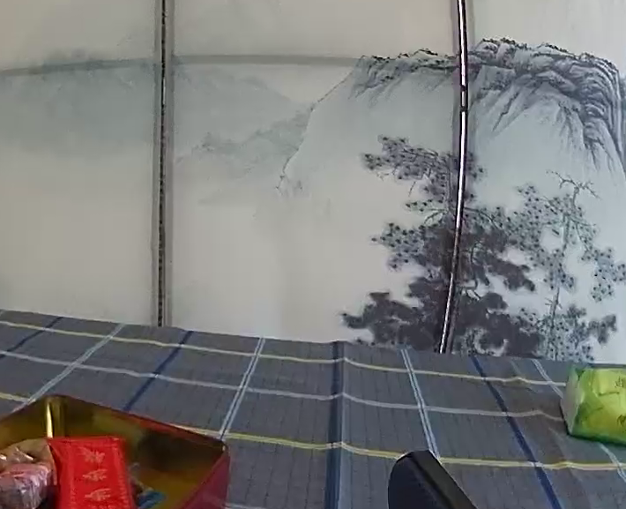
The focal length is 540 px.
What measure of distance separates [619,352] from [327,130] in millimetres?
711

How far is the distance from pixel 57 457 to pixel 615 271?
971 mm

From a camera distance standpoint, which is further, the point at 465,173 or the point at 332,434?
the point at 465,173

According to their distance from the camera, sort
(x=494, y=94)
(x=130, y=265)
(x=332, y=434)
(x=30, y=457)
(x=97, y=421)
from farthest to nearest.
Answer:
(x=130, y=265)
(x=494, y=94)
(x=332, y=434)
(x=97, y=421)
(x=30, y=457)

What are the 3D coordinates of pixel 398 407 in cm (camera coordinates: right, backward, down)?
(10.1, -58.5, 16.6)

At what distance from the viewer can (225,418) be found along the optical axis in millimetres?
524

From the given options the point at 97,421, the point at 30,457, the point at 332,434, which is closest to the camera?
the point at 30,457

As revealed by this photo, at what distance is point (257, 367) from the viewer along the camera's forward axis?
66.7 cm

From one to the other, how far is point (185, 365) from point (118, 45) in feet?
1.872

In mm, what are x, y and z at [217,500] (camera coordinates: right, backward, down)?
(-62, -359, 177)

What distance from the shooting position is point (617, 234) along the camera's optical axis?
35.78 inches

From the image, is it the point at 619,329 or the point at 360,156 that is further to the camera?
the point at 619,329

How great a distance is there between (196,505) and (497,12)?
855 millimetres

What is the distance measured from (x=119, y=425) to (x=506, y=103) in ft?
2.511

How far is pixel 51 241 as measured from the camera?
35.97 inches

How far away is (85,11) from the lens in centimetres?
83.9

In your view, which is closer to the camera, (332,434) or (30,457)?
(30,457)

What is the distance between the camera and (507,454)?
49.5 centimetres

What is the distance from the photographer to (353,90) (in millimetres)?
854

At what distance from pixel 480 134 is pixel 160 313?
635 mm

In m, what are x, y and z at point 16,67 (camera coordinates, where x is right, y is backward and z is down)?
(-0.526, -0.855, -0.363)

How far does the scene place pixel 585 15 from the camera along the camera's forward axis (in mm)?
829

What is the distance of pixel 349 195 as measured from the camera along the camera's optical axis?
882 mm
